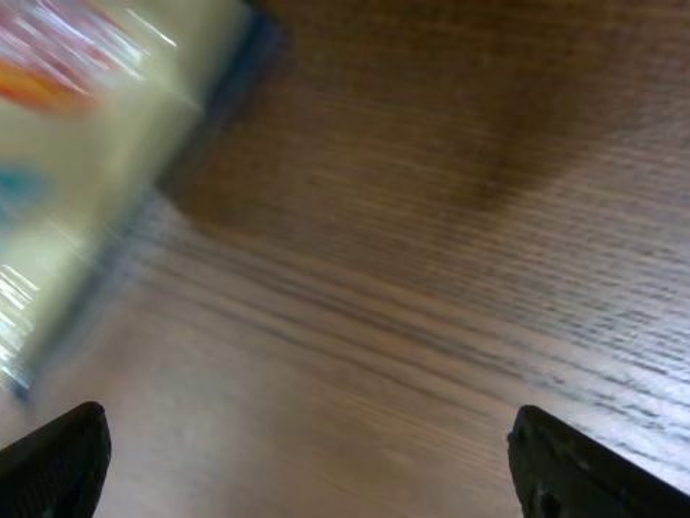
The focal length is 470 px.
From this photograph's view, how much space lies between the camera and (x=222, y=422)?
20.0 cm

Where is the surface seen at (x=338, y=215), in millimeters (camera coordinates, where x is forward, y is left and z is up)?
(133, 2, 13)

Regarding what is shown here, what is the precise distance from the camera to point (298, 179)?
0.133m

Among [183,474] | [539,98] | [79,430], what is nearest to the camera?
[79,430]

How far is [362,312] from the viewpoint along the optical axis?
14.6cm

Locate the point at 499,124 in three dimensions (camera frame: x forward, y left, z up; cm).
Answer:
(10.8, -3.5, 3.0)

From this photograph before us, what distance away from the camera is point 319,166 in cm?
12.8

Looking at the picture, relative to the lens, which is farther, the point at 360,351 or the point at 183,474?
the point at 183,474

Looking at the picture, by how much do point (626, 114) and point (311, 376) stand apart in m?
0.121

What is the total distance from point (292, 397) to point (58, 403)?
6.51 inches

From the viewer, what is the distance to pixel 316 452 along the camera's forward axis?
186 mm

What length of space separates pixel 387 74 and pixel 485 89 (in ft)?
0.074

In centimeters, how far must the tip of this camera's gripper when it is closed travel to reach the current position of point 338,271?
5.7

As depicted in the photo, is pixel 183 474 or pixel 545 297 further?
pixel 183 474

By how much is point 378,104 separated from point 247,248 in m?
0.064

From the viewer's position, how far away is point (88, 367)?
22.3 cm

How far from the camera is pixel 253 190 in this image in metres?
0.140

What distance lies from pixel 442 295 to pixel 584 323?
0.036 m

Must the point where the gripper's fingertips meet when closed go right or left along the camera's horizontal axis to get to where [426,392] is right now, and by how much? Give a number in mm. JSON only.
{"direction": "right", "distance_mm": 33}

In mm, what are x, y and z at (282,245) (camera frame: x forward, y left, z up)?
(145, 20, 4)

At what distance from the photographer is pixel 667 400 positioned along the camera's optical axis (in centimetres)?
12.4

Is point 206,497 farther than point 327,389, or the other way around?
point 206,497

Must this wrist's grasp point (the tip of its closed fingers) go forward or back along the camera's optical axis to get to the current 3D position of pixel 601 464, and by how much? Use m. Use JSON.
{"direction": "back", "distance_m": 0.023}

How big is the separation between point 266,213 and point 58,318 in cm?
14.0

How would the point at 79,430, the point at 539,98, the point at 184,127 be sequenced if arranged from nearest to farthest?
the point at 79,430, the point at 539,98, the point at 184,127

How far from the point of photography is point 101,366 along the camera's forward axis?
0.217m

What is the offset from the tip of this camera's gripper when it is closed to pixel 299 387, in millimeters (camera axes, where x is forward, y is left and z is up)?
(77, 9, -13)
